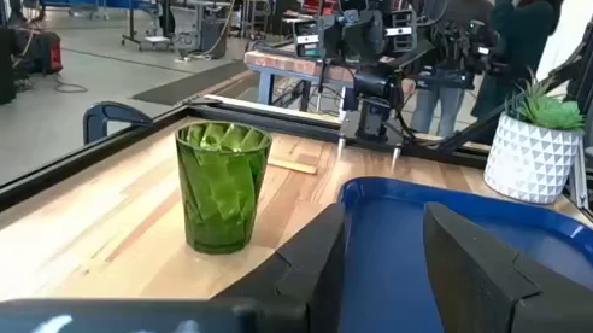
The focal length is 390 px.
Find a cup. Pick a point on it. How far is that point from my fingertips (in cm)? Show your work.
Where the fingertips would meet: at (389, 222), depth: about 11.0 cm
Cup: at (223, 211), depth: about 37.1 cm
Ahead = object depth - fingertip depth = 37.1 - 11.0 = 26.1 cm
Right of the fingertips: about -13.4 cm
Down from the fingertips: about 3.6 cm
Total distance = sqrt(ahead^2 + right^2 + down^2) = sqrt(26.1^2 + (-13.4)^2 + 3.6^2) = 29.6 cm
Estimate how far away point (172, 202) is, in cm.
46.6
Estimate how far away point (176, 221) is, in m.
0.429
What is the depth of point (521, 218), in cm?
58.6
